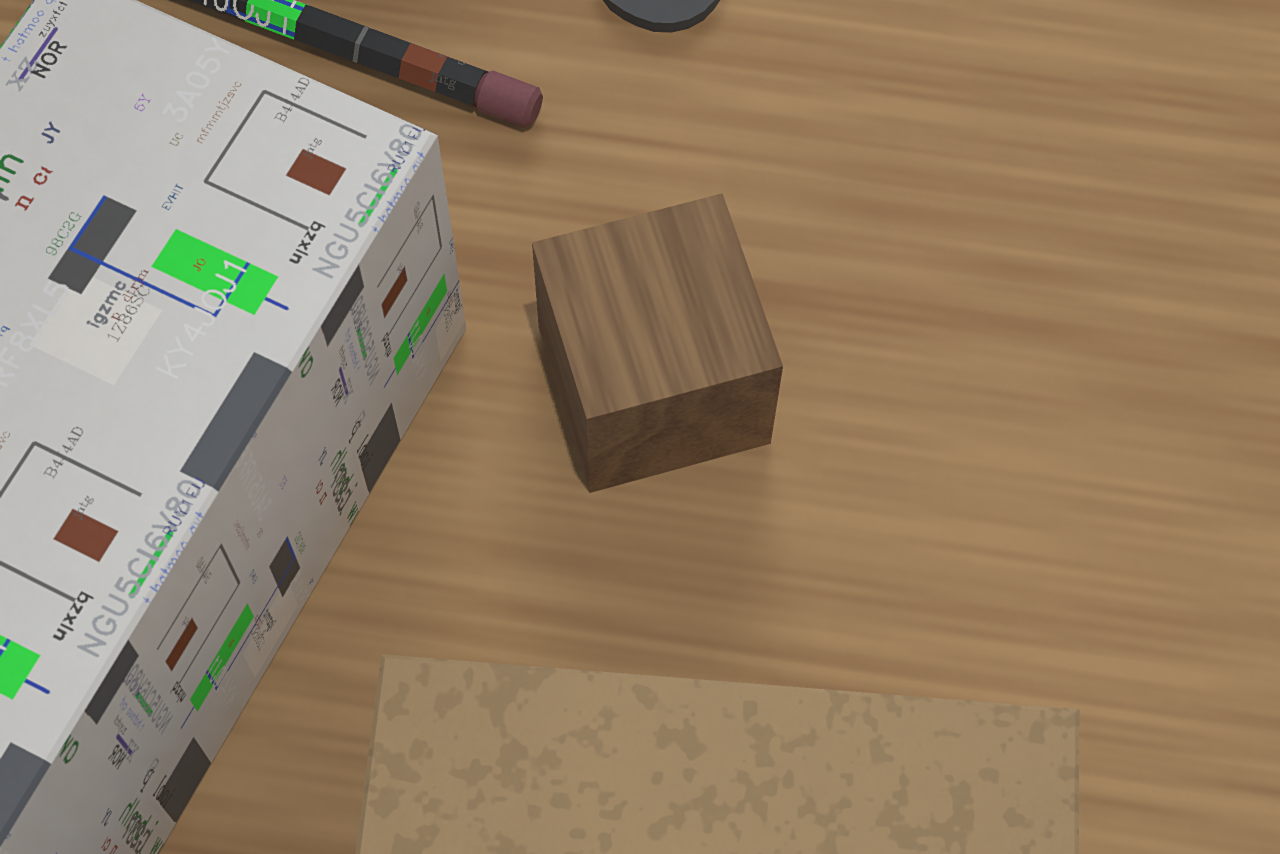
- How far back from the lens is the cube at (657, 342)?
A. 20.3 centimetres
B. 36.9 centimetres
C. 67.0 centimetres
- B. 36.9 centimetres
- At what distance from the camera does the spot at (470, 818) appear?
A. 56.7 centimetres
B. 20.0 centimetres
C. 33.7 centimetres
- C. 33.7 centimetres
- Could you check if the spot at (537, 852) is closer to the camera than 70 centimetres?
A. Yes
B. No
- A. Yes
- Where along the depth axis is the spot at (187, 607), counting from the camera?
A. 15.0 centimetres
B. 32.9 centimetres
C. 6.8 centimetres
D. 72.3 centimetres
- B. 32.9 centimetres
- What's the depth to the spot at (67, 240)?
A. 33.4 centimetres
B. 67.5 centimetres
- A. 33.4 centimetres
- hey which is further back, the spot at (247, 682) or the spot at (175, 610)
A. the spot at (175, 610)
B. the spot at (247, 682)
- B. the spot at (247, 682)
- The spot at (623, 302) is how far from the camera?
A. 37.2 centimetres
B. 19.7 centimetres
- A. 37.2 centimetres
